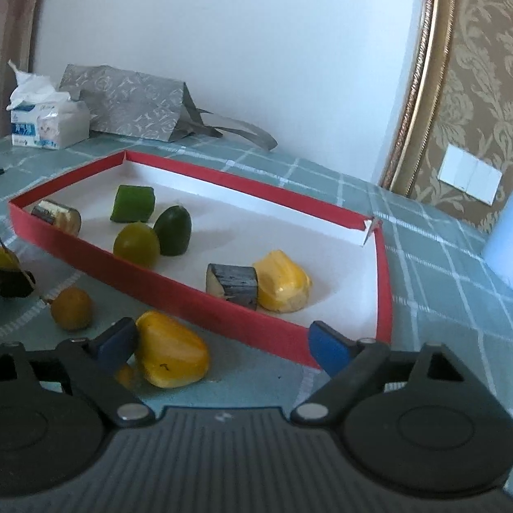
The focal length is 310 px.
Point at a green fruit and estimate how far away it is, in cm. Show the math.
Pixel: (173, 225)
Edge pixels: (168, 208), (181, 254)
Size in pixels = √((181 - 168)² + (254 - 208)²) = 48 px
Actual size ≈ 4.0 cm
Depth = focal length · actual size / size in pixels = 310 · 4.0 / 48 = 25.8 cm
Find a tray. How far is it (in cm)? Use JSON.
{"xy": [241, 218], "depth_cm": 32.5}
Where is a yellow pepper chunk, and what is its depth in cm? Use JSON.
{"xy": [171, 355], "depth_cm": 13.7}
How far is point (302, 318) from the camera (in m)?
0.213
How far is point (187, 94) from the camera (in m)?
0.495
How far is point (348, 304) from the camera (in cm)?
23.3
